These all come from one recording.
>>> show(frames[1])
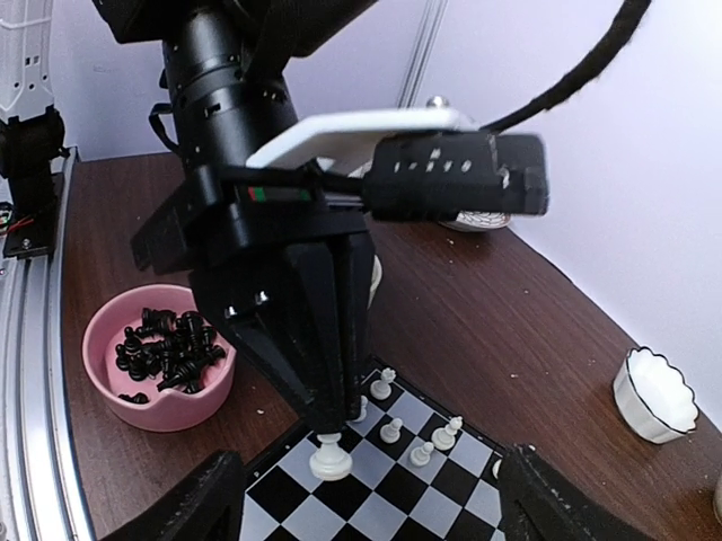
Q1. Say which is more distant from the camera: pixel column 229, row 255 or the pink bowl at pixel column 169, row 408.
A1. The pink bowl at pixel column 169, row 408.

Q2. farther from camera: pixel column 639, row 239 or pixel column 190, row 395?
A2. Pixel column 639, row 239.

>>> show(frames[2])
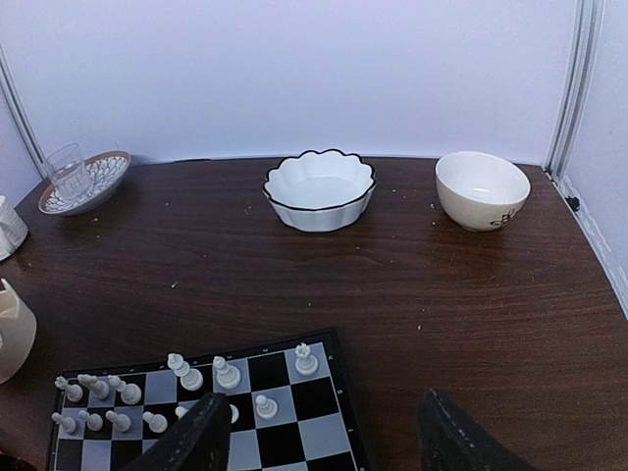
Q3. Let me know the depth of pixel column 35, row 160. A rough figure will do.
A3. 26 inches.

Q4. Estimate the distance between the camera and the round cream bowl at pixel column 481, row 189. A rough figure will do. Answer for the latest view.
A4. 16 inches.

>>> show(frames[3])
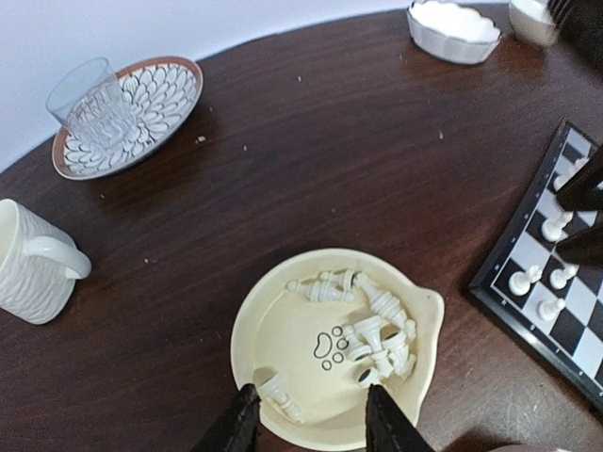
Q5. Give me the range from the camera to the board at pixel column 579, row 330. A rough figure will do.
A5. 7 inches.

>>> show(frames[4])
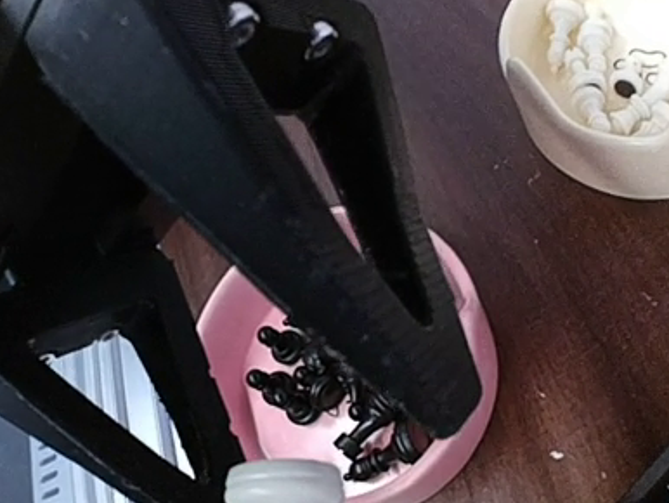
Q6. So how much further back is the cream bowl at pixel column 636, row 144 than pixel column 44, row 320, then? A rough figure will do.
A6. 3 inches.

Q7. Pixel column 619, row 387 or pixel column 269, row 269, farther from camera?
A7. Pixel column 619, row 387.

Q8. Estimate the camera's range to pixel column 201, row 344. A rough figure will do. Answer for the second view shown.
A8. 11 inches.

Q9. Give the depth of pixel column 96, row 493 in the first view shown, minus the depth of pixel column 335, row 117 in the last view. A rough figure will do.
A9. 3 inches.

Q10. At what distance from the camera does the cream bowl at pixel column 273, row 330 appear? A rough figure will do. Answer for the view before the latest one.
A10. 8 inches.

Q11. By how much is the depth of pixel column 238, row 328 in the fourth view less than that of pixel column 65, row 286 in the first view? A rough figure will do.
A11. 2 inches.

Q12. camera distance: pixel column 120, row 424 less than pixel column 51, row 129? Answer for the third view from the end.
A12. Yep.

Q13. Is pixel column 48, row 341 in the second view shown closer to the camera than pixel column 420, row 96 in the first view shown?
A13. Yep.

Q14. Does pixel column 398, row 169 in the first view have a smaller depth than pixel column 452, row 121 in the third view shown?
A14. Yep.

